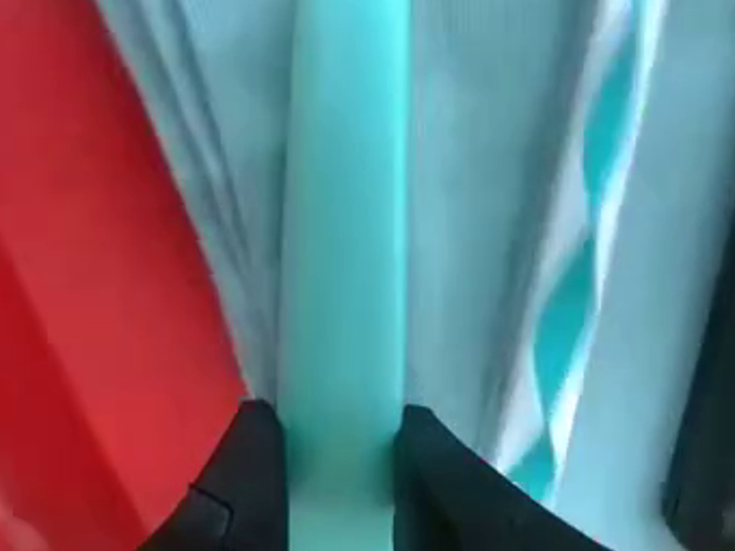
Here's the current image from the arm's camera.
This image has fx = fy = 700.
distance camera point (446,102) 0.093 m
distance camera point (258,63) 0.084 m
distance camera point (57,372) 0.105 m
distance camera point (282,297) 0.094 m
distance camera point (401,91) 0.088 m
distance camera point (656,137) 0.102 m
